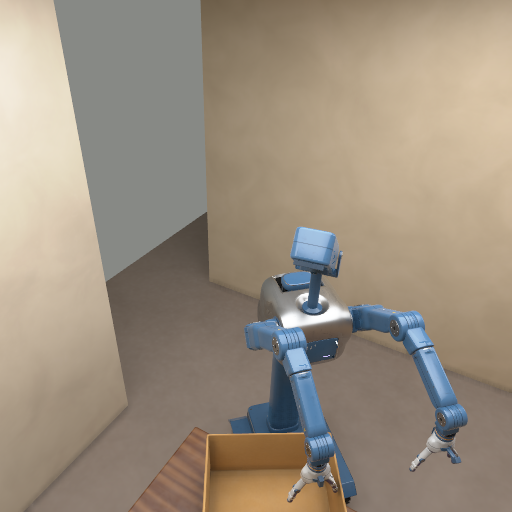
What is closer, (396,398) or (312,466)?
(312,466)

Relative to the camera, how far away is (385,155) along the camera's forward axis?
8.938 feet

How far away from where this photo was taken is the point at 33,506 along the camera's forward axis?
7.704ft

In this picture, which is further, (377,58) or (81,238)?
(377,58)

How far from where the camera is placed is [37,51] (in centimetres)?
167.9

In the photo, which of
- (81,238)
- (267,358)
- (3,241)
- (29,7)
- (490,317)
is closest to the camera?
(29,7)

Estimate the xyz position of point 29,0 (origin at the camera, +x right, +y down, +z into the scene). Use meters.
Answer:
(-0.784, -0.884, 1.599)

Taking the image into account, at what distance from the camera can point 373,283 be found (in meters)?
3.186

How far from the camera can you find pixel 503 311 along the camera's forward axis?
2.818 meters

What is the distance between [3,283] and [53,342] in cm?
44.9

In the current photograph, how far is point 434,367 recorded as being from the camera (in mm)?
1458

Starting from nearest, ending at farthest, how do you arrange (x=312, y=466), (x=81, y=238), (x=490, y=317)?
(x=312, y=466)
(x=81, y=238)
(x=490, y=317)

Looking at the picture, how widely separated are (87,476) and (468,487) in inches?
81.10

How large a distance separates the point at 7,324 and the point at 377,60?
2.234 meters

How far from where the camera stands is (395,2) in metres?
2.332

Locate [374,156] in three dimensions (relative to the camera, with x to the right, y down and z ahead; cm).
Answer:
(70.8, -59.5, 276.0)

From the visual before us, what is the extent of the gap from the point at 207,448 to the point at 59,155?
128.6cm

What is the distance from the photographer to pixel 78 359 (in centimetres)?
235.8

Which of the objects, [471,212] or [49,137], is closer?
[49,137]

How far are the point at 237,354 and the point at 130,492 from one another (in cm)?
114.3

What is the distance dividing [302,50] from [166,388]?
2248 mm

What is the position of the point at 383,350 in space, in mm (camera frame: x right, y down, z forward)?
(927, 687, 3357)

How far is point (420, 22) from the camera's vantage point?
2.319 m
